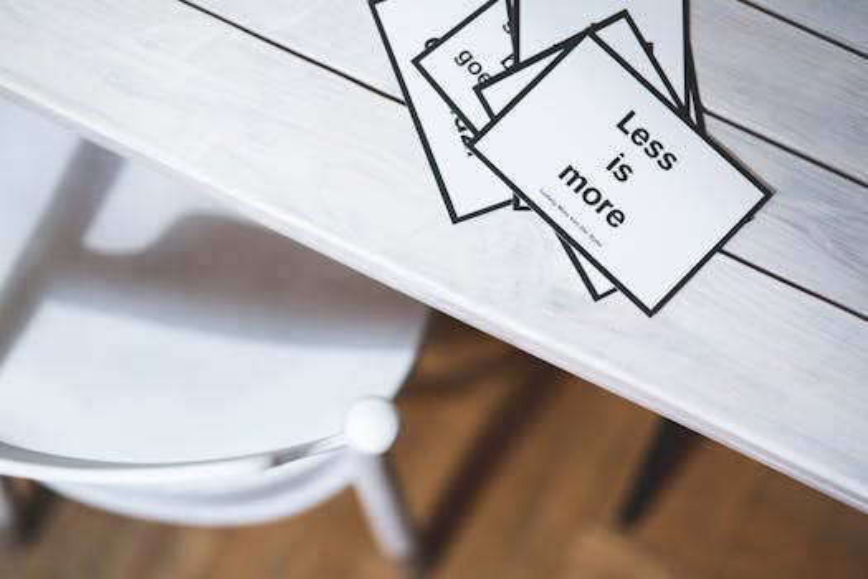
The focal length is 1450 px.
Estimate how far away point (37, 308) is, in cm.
96.6
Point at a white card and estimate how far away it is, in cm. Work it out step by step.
Pixel: (620, 172)
Endpoints: (524, 93), (713, 252)
Size in the image = √((713 − 524)² + (252 − 93)²) = 247 px
Actual size ≈ 14.0 cm
Distance from the camera = focal length × actual size / size in the image = 1450 × 14.0 / 247 = 82.2 cm
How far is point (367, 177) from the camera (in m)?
0.81
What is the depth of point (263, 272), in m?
0.99
